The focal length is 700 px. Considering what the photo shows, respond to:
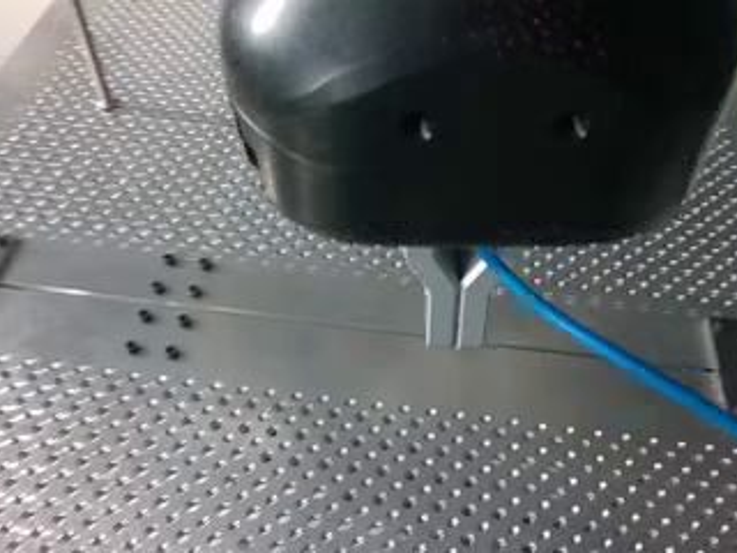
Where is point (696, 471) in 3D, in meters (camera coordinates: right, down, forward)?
(0.230, 0.136, 0.478)

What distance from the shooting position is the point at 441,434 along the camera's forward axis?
494 millimetres

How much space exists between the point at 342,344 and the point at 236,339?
8.2cm

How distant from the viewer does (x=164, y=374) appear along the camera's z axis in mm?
526

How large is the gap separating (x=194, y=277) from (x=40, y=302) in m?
0.118

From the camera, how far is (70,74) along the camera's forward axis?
764 mm

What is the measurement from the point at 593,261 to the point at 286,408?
0.294 meters

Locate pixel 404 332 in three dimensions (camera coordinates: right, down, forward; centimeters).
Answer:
(2.8, 4.5, 55.3)

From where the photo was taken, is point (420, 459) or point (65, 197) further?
point (65, 197)

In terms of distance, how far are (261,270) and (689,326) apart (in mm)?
356

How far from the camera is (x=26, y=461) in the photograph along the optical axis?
480 millimetres

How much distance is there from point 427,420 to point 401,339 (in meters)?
0.073

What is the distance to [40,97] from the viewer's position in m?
0.737

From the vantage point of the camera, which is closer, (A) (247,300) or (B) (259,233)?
(A) (247,300)

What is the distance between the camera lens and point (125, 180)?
0.660m

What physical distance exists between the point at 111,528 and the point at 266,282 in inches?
8.65

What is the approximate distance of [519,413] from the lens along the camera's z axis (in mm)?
506

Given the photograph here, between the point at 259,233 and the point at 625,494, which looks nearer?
the point at 625,494

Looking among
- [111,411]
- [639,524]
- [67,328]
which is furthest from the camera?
[67,328]

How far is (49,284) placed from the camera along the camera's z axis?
578 mm

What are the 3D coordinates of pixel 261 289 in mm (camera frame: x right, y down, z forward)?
(-88, 11, 580)

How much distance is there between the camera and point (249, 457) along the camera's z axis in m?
0.483

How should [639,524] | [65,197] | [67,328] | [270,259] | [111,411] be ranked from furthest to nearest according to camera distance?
1. [65,197]
2. [270,259]
3. [67,328]
4. [111,411]
5. [639,524]
